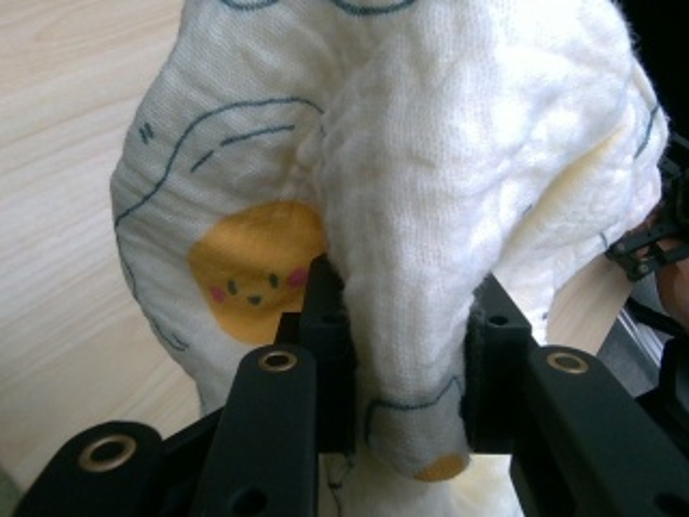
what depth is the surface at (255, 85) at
8.9 cm

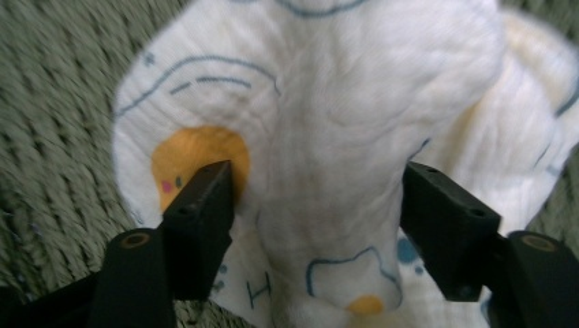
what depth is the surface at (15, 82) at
10.8 cm

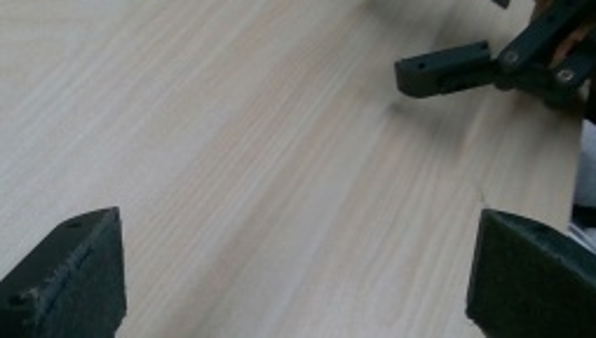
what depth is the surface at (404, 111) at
26.3 cm

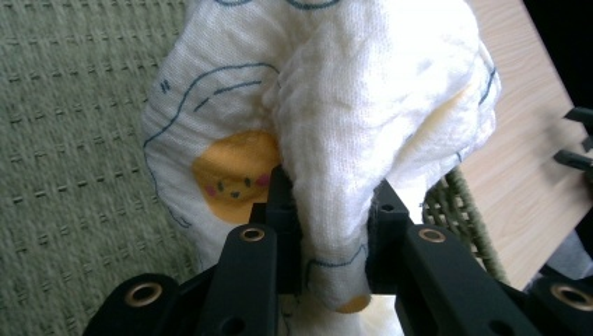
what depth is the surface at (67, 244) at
17.9 cm

